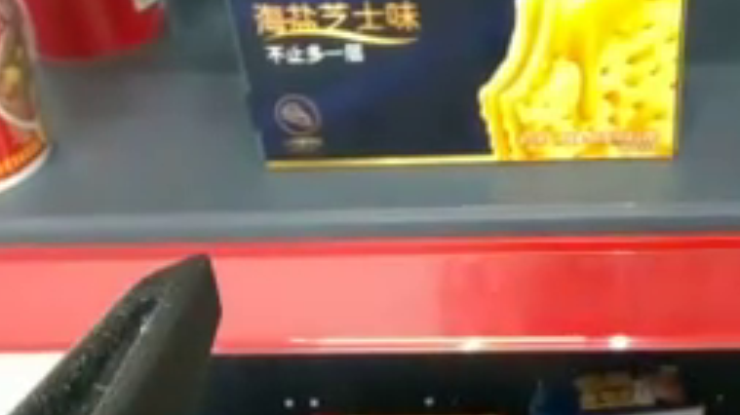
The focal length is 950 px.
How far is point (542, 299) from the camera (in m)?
0.35
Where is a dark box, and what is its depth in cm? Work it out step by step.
Location: (446, 10)
Edges: (229, 12), (682, 0)
Apparent size = sqrt((682 - 229)^2 + (12 - 0)^2) = 453 px
Real size: about 16.7 cm
Depth = focal length * real size / apparent size = 950 * 16.7 / 453 = 35.0 cm
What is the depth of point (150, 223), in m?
0.37
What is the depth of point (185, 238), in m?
0.37
